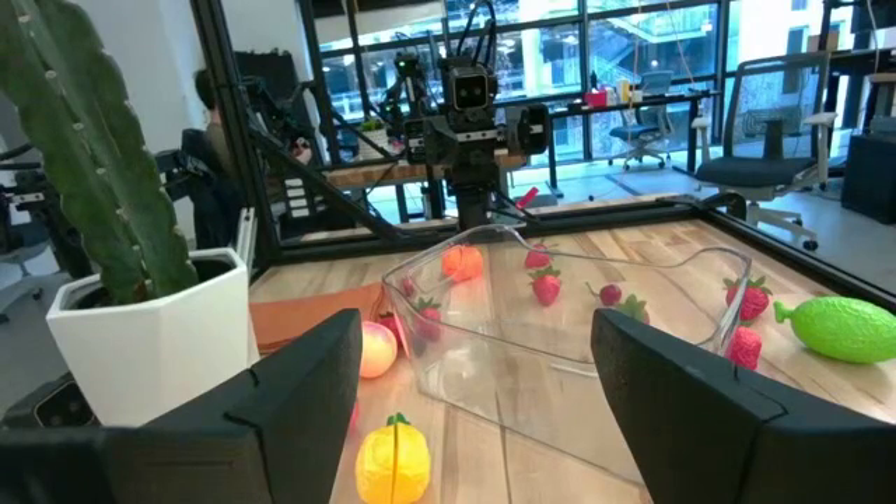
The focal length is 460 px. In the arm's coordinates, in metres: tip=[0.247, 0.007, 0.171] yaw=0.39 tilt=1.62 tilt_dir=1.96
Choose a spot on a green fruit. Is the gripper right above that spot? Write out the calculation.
Green fruit: pixel (844, 326)
Going straight down, the gripper lands: below the image
Gap right in the image ≈ 0.287 m
Gap up in the image ≈ 0.225 m
Image right, in the arm's axes = (cos(yaw), sin(yaw)) = (cos(0.39), sin(0.39)) = (0.925, 0.380)
Image up, in the arm's axes = (-sin(yaw), cos(yaw)) = (-0.380, 0.925)
Move = gap right × image right + gap up × image up = 0.287 × (0.925, 0.380) + 0.225 × (-0.380, 0.925) = (0.180, 0.317) m
Target = tip + move = (0.247, 0.007) + (0.180, 0.317) = (0.427, 0.324) m
Distance to move = √(0.180² + 0.317²) = 0.365 m
Lined up (within 0.02 m)? 0.365 ≥ 0.02, so no
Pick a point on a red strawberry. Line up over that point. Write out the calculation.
Red strawberry: pixel (546, 282)
Going straight down, the gripper lands: below the image
Gap right in the image ≈ 0.075 m
Gap up in the image ≈ 0.339 m
Image right, in the arm's axes = (cos(yaw), sin(yaw)) = (cos(0.39), sin(0.39)) = (0.925, 0.380)
Image up, in the arm's axes = (-sin(yaw), cos(yaw)) = (-0.380, 0.925)
Move = gap right × image right + gap up × image up = 0.075 × (0.925, 0.380) + 0.339 × (-0.380, 0.925) = (-0.059, 0.342) m
Target = tip + move = (0.247, 0.007) + (-0.059, 0.342) = (0.188, 0.349) m
Distance to move = √((-0.059)² + 0.342²) = 0.347 m
Lined up before moving (within 0.02 m)? 0.347 ≥ 0.02, so no
